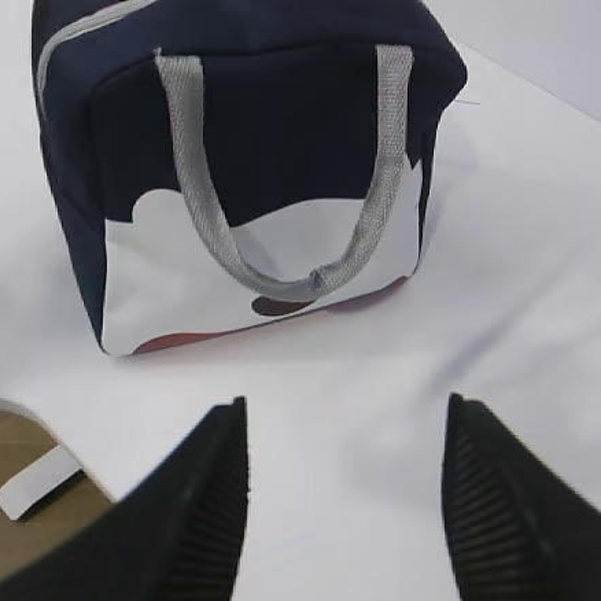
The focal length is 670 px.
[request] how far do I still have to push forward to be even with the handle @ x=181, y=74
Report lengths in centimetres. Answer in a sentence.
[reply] Along the gripper's pointing direction, the handle @ x=181, y=74 lies ahead of the fingertips by 22.1 cm.
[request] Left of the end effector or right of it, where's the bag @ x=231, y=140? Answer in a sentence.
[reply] From the hand's current position, the bag @ x=231, y=140 is to the left.
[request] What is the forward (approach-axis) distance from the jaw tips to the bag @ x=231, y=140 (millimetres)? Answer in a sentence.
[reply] The gripper's remaining advance to be level with the bag @ x=231, y=140 is 238 mm.
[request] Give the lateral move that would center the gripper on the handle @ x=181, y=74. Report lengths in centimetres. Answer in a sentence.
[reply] Relative to the jaws, the side-to-side position of the handle @ x=181, y=74 is 6.9 cm to the left.
